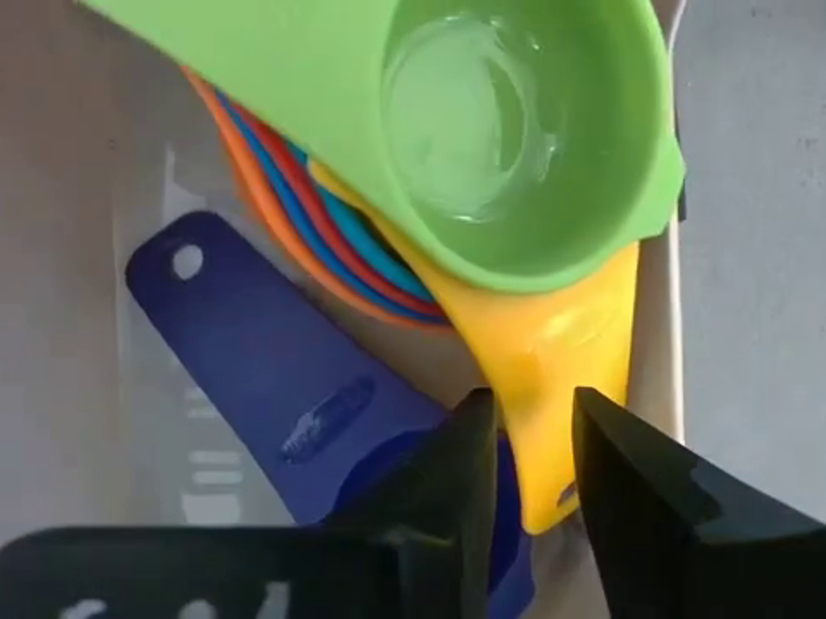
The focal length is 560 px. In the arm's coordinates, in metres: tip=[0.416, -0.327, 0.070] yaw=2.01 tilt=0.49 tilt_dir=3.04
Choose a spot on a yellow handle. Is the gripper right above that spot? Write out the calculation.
Yellow handle: pixel (553, 387)
Spot straight below the gripper: (537, 406)
Gap right in the picture ≈ 0.004 m
Gap up in the picture ≈ 0.003 m
Picture right, in the arm's axes = (cos(yaw), sin(yaw)) = (cos(2.01), sin(2.01)) = (-0.425, 0.905)
Picture up, in the arm's axes = (-sin(yaw), cos(yaw)) = (-0.905, -0.425)
Move = gap right * picture right + gap up * picture up = 0.004 * (-0.425, 0.905) + 0.003 * (-0.905, -0.425) = (-0.004, 0.002) m
Target = tip + move = (0.416, -0.327) + (-0.004, 0.002) = (0.412, -0.325) m
Distance to move = sqrt((-0.004)^2 + 0.002^2) = 0.004 m
Lined up (within 0.02 m)? 0.004 < 0.02, so yes
